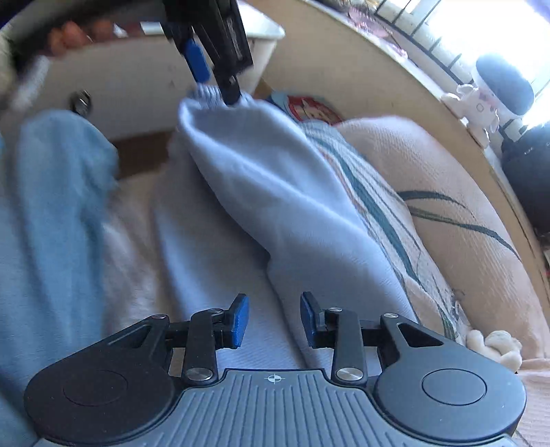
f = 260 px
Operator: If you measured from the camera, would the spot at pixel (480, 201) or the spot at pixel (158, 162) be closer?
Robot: the spot at pixel (480, 201)
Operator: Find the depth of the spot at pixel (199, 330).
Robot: 0.076 m
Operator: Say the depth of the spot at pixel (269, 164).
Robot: 0.227 m
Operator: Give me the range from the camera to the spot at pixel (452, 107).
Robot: 0.522 m
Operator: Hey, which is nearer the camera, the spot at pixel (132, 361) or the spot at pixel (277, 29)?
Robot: the spot at pixel (132, 361)
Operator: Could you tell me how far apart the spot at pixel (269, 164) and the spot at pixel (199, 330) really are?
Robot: 0.180 m
